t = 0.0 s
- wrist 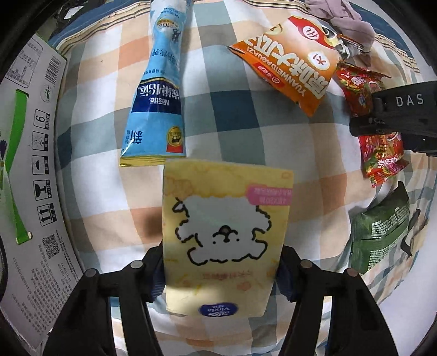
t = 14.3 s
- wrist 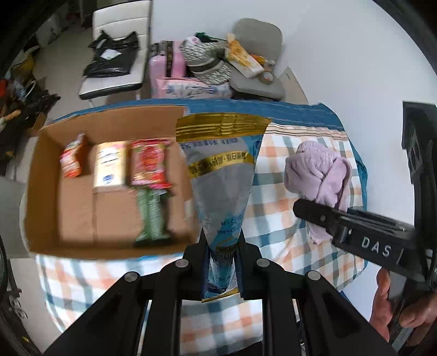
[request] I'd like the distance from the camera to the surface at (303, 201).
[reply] ~0.156 m
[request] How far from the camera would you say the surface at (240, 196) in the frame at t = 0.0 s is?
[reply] ~0.073 m
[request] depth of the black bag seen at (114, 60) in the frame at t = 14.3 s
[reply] ~0.648 m
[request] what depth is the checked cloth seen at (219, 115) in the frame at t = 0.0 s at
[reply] ~0.117 m
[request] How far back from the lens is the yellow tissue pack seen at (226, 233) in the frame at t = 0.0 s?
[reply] ~0.074 m
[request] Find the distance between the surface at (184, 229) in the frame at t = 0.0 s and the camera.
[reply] ~0.073 m
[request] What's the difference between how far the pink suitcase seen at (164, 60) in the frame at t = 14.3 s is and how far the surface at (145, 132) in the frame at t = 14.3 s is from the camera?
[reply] ~0.419 m
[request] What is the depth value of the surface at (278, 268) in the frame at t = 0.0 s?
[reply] ~0.082 m
